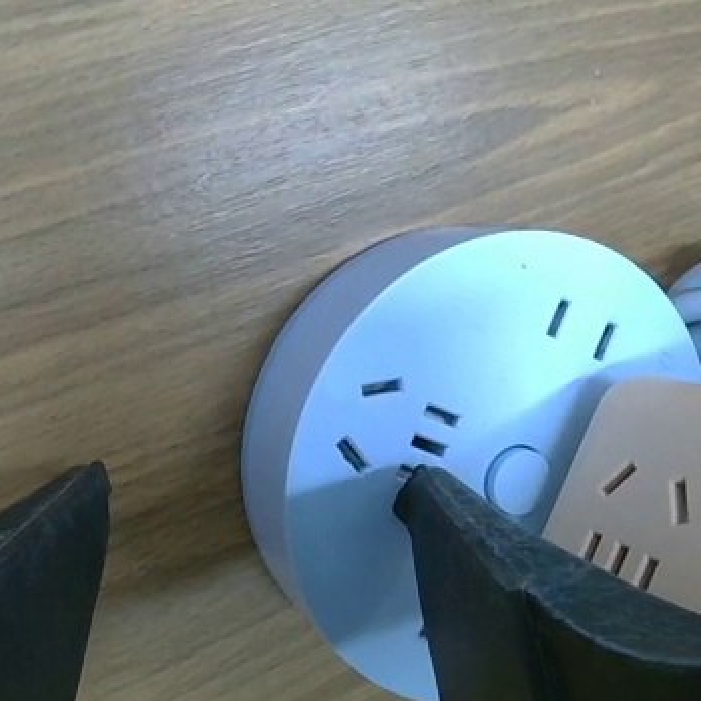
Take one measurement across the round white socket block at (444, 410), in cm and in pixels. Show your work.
Physical span ≈ 8.8 cm
Opposite edges: (291, 597), (585, 241)
Span in the image = √((585 − 291)² + (597 − 241)²) = 462 px
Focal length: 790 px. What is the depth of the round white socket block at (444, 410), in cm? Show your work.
Depth = focal length × physical span / span in the image = 790 × 8.8 / 462 = 15.0 cm
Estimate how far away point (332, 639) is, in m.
0.153
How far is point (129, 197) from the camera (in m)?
0.152
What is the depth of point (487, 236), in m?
0.144
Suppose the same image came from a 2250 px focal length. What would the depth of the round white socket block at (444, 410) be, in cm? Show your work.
Depth = focal length × physical span / span in the image = 2250 × 8.8 / 462 = 42.9 cm
